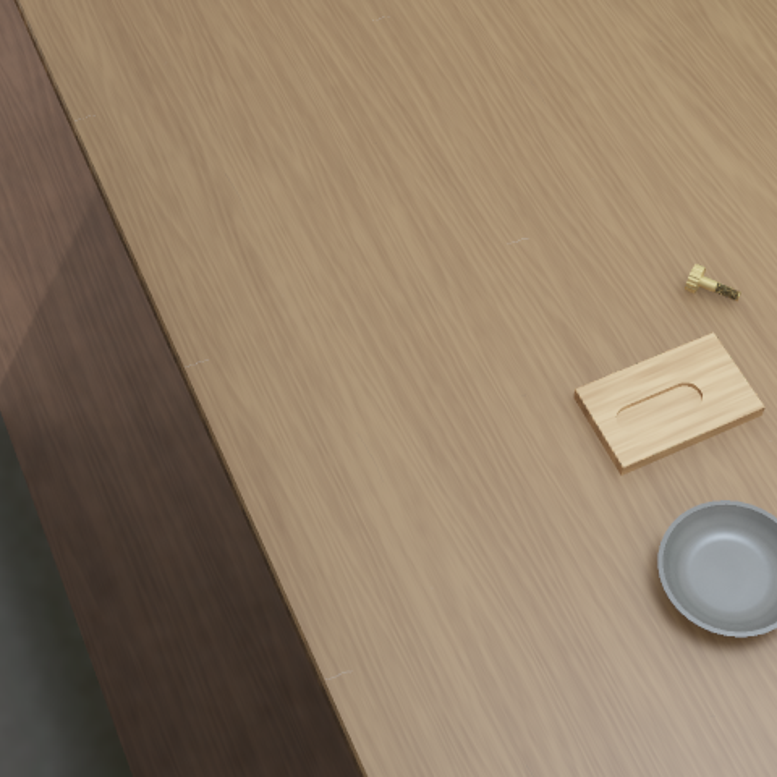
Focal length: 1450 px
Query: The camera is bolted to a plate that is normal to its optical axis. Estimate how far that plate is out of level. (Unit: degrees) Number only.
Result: 32
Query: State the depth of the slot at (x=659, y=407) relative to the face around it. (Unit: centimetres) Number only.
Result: 0.5
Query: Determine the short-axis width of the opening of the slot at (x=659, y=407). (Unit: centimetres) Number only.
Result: 2.1
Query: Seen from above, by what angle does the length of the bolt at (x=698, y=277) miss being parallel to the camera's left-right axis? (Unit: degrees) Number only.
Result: 29
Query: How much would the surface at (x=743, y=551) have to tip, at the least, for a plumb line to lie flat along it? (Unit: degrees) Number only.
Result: 89
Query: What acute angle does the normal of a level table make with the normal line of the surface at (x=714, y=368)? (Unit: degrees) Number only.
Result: 0
